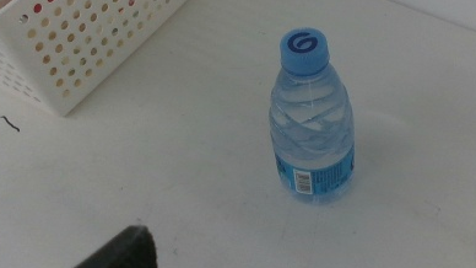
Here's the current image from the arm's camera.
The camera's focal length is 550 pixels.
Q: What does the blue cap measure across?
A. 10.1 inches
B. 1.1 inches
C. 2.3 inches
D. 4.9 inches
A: B
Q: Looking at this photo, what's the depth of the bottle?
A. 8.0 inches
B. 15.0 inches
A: B
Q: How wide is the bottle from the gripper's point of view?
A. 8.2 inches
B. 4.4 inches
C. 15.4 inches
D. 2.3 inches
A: D
